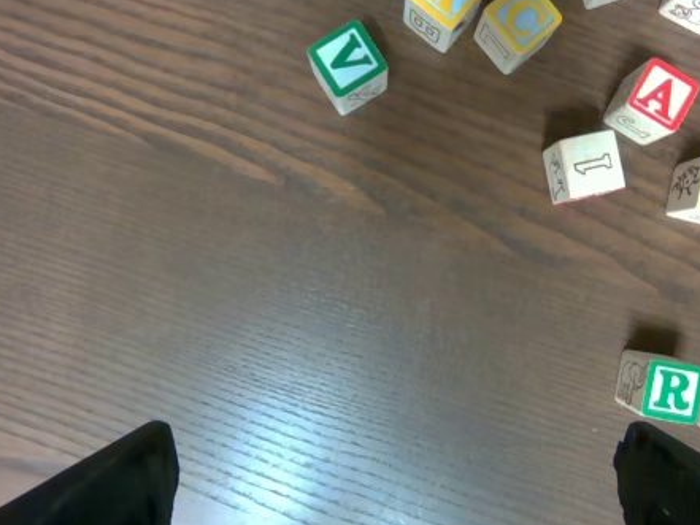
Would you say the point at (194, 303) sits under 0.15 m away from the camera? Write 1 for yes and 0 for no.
0

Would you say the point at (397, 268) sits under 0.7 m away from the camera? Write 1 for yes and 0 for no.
1

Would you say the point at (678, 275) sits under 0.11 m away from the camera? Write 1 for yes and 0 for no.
0

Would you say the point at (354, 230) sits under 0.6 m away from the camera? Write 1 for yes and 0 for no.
1

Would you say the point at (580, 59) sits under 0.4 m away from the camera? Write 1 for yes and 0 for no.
1

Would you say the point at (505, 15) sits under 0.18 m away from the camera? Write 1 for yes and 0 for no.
0

